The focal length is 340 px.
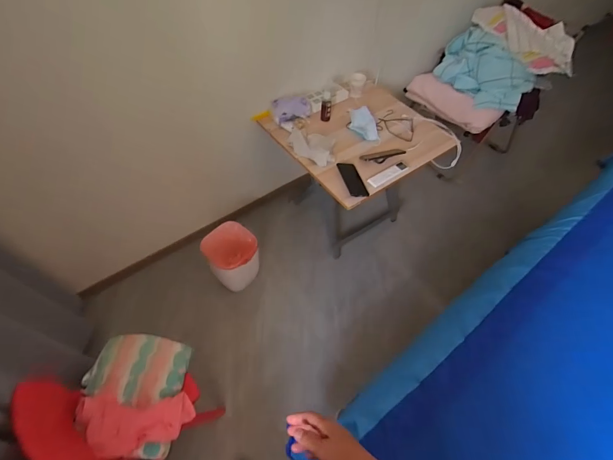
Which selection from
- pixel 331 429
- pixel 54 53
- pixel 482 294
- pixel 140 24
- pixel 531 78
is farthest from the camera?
pixel 531 78

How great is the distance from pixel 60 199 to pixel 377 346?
1447 millimetres

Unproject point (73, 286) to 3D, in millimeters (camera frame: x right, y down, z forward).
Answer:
(-1004, 244, 1447)

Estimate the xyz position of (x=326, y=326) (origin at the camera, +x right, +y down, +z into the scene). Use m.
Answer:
(0.090, 0.431, 1.506)

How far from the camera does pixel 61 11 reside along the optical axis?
109.8 centimetres

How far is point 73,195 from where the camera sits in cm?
134.1

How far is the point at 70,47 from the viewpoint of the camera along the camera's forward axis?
3.773 feet

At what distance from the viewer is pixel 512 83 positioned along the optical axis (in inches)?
62.17

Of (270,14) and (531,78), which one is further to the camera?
(531,78)

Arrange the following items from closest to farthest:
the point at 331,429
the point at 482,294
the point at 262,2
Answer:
the point at 331,429
the point at 482,294
the point at 262,2

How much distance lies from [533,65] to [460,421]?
61.42 inches

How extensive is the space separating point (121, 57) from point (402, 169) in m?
1.138

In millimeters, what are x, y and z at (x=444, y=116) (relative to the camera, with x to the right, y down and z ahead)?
(715, -591, 1745)

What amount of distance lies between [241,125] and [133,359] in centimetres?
105.6

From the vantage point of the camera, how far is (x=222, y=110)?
1.523 metres

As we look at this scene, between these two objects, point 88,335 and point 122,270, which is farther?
point 122,270

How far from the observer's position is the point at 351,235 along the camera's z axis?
1.717 m

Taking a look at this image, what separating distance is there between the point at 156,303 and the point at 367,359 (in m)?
0.936

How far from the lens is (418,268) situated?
5.978 feet

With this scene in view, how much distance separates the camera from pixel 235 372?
4.460ft

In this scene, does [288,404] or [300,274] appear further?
[300,274]

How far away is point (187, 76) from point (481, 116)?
1.412 meters

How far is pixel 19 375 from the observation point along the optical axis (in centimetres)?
95.8
